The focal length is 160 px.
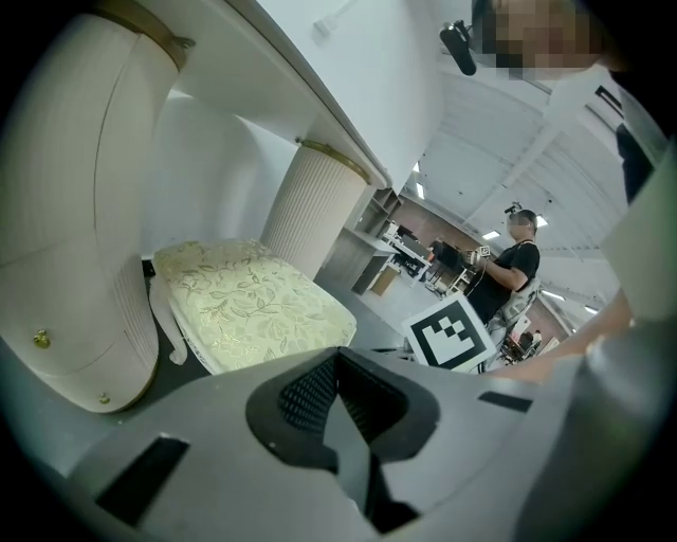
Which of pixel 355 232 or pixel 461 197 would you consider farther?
pixel 461 197

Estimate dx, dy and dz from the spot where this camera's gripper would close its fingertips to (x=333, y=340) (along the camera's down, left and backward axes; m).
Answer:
(0.058, 0.015, -0.138)

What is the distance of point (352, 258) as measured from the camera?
139.6 centimetres

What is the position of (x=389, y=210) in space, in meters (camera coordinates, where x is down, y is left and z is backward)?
(-0.758, -0.632, -1.845)

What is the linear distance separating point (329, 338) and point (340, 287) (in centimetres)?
105.7

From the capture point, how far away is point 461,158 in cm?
207.2

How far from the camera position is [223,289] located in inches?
8.29

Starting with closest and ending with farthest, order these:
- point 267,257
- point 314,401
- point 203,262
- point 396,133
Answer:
1. point 314,401
2. point 203,262
3. point 267,257
4. point 396,133

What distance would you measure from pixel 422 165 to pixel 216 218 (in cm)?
418.8

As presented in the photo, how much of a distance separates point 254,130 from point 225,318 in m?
0.849

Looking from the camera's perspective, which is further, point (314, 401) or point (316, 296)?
point (316, 296)

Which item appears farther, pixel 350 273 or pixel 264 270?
pixel 350 273

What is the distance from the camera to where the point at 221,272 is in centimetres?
23.2

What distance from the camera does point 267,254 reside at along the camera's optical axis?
13.96 inches

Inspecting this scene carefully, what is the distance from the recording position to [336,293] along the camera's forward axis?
1.212 metres

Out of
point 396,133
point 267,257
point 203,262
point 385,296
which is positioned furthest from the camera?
point 385,296

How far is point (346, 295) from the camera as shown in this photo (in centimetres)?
125.5

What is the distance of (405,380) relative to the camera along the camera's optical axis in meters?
0.061

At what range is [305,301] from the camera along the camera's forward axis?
272 millimetres

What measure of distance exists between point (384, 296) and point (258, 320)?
7.512 ft

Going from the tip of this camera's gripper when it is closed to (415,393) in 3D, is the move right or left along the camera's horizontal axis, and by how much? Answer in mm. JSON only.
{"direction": "right", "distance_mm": 23}

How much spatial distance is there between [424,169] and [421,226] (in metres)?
1.805

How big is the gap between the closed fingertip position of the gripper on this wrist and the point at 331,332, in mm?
153

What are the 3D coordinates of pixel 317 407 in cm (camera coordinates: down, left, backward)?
(7.8, 1.2, -7.6)

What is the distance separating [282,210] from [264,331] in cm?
45.9

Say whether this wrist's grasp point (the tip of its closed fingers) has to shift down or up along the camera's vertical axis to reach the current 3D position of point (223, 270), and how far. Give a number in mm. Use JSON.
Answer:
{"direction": "up", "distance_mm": 56}

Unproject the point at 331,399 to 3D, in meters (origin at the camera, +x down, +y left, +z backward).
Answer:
(0.083, 0.004, -0.088)
